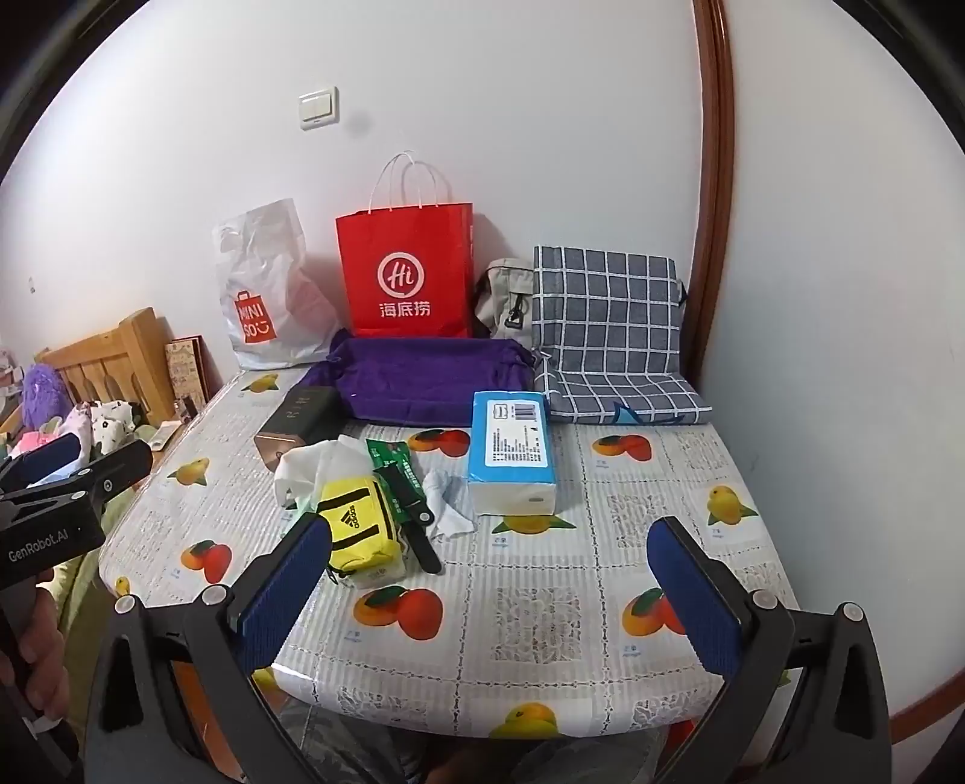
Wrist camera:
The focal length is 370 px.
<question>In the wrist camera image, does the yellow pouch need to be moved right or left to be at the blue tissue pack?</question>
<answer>Right</answer>
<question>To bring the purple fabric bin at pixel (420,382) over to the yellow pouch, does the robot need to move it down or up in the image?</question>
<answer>Down</answer>
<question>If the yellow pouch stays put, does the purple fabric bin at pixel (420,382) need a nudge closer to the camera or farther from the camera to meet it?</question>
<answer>Closer</answer>
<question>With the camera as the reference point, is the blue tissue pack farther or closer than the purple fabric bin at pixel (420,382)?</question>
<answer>Closer</answer>
